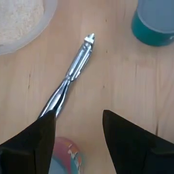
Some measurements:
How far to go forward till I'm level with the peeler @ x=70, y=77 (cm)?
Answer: 9.8 centimetres
